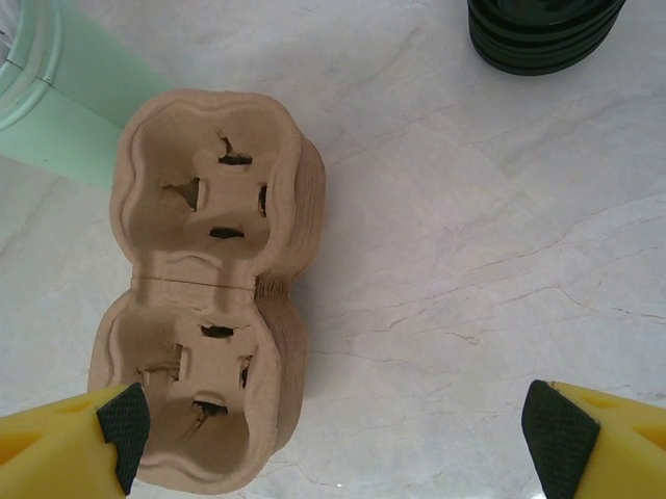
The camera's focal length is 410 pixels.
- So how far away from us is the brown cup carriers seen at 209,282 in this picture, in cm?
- 21.2 centimeters
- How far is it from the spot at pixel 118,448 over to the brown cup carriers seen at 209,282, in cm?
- 13.3 centimeters
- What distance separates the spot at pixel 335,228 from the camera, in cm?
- 30.6 centimeters
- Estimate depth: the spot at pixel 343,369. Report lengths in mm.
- 291 millimeters
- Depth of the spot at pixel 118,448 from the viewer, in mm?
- 83 millimeters
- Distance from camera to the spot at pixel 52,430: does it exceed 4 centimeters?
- Yes
